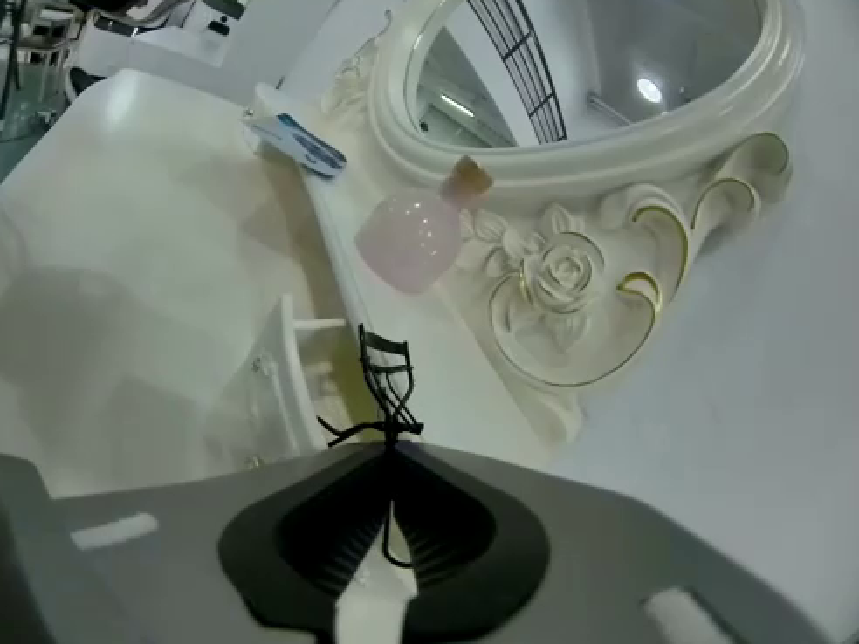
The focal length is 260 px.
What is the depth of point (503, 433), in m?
0.174
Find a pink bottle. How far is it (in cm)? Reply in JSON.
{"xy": [407, 236], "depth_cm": 18.7}
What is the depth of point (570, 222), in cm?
18.8
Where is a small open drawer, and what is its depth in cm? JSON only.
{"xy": [285, 374], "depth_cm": 12.0}
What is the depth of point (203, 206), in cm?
24.3
